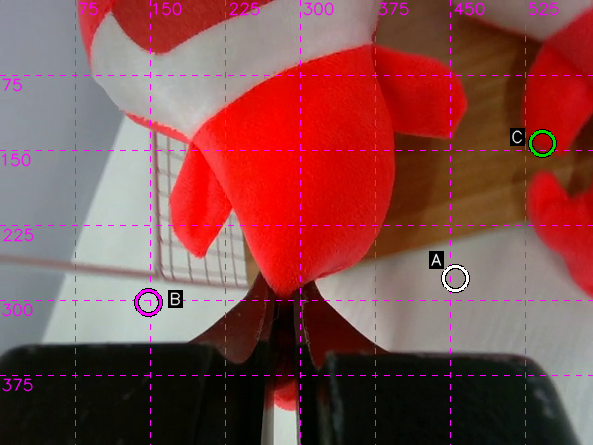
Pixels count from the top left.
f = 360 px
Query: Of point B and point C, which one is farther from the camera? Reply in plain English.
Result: My answer is point B.
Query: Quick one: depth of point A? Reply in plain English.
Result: The depth is 183 millimetres.
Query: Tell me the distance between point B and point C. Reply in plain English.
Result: About 284 millimetres, straight-line.
